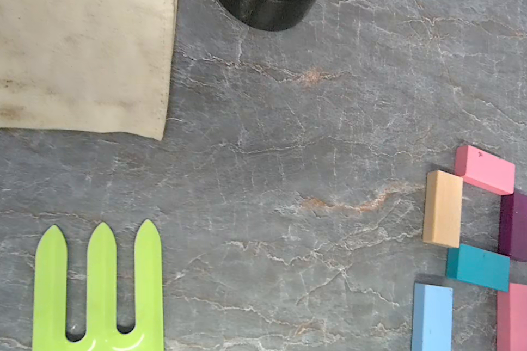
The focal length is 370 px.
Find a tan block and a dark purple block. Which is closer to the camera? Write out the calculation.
Tan block: at (442, 214), depth: about 31.7 cm
Dark purple block: at (515, 205), depth: about 35.2 cm
Depths: 31.7 < 35.2
Closer: tan block
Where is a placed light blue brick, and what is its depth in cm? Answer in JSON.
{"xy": [431, 305], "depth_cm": 29.8}
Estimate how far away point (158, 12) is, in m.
0.260
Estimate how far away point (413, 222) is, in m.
0.321
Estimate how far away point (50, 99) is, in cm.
22.6
